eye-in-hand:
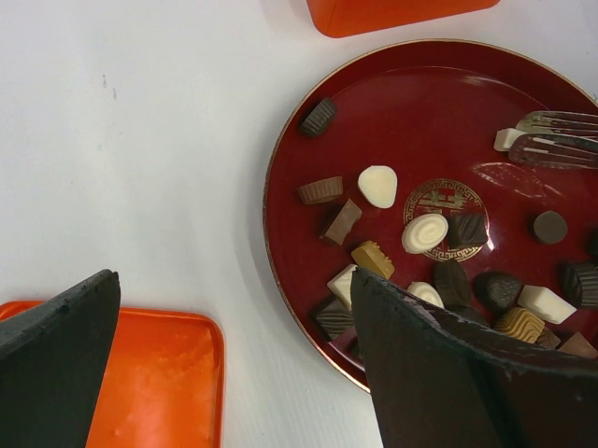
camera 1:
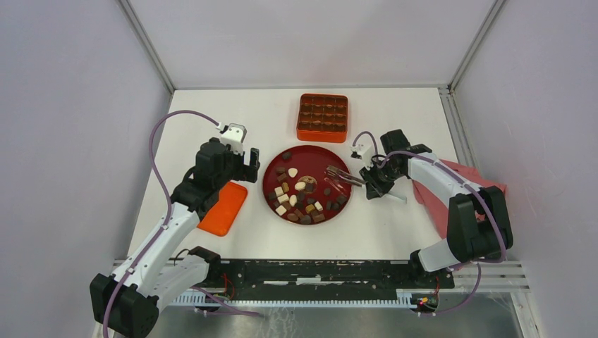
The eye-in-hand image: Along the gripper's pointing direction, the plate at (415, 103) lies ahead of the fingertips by 22.2 cm.
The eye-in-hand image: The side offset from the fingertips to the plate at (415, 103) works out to 15.7 cm right.
